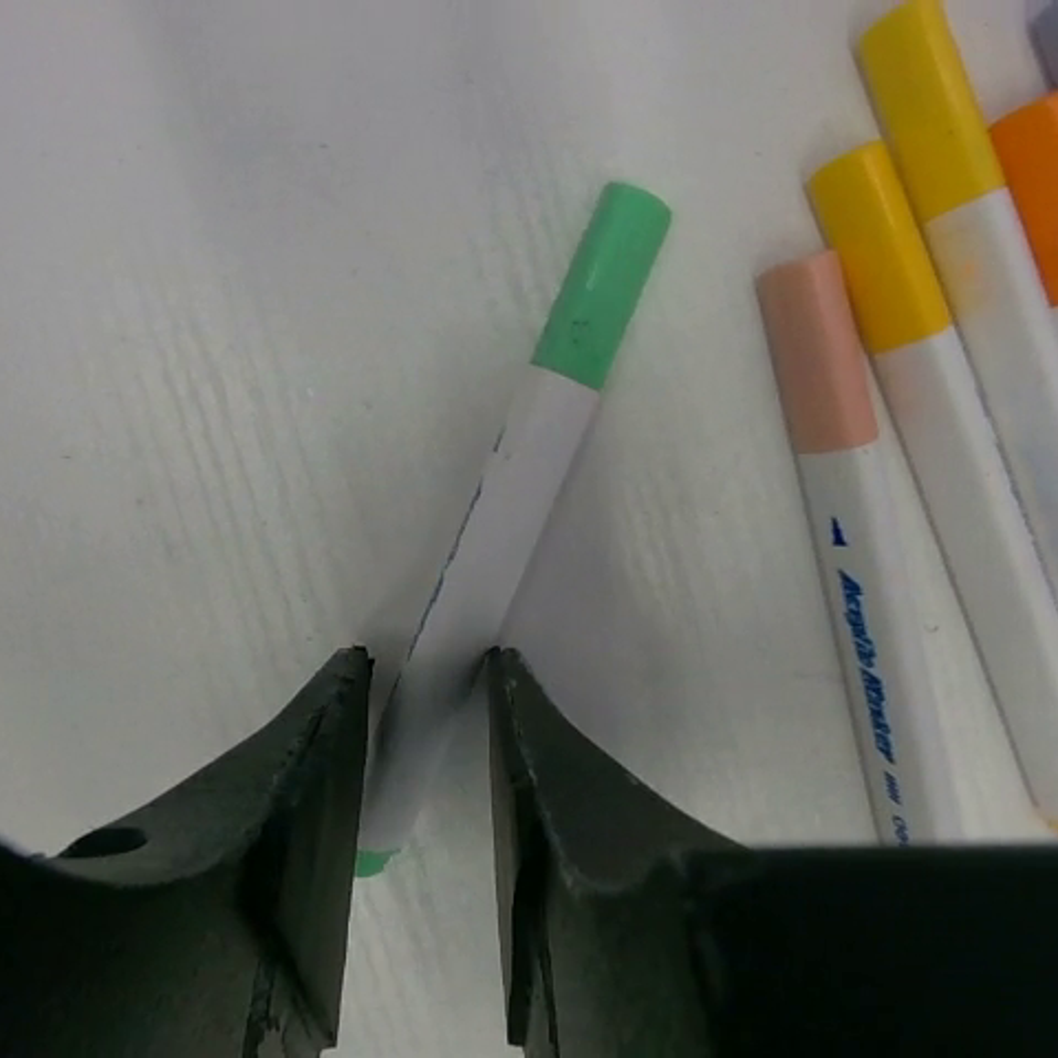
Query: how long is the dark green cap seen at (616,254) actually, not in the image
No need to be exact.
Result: 3 centimeters
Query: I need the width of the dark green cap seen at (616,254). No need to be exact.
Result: 1 centimeter
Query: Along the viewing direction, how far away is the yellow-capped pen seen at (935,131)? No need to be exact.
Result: 13 centimeters
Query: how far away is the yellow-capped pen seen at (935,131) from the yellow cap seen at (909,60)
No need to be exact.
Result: 1 centimeter
